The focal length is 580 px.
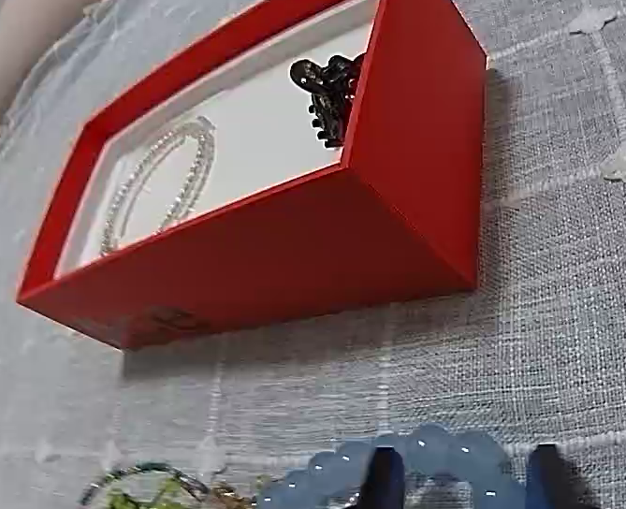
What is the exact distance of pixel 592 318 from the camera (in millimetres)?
117

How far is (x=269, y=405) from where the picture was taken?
17.5 centimetres

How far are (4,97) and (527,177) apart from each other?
92.8cm

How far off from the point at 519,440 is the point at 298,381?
0.075 meters

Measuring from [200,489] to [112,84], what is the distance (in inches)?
17.02

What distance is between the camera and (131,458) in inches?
8.51

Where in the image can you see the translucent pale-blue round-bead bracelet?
(466,464)

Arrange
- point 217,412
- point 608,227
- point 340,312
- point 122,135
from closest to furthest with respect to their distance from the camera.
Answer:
1. point 608,227
2. point 340,312
3. point 217,412
4. point 122,135

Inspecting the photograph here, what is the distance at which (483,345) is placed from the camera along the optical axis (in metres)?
0.133

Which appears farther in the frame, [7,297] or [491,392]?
[7,297]

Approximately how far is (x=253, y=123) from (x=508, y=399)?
0.376ft

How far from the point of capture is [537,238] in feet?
0.453

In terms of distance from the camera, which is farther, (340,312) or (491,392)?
(340,312)

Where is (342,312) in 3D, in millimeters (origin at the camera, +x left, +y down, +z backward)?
(-9, 17, -171)

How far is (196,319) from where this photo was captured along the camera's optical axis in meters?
0.199

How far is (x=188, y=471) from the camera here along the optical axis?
0.189 meters

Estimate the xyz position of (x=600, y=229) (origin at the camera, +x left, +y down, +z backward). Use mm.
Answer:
(-68, -7, -127)

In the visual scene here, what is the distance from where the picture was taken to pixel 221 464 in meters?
0.179
